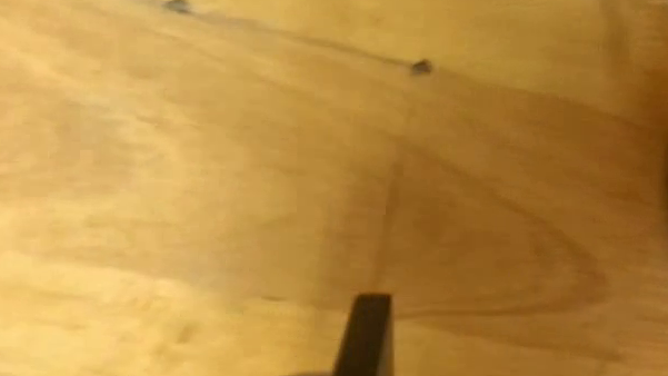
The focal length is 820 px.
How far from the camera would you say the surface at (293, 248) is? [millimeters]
Approximately 240 mm.

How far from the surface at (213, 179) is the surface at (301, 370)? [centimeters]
Approximately 6.1 cm.

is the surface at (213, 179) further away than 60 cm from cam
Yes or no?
No.

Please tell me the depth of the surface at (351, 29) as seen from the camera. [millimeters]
Approximately 235 mm.

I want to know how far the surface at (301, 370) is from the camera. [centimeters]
Approximately 24.3 cm.

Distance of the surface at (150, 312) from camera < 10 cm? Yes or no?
No.

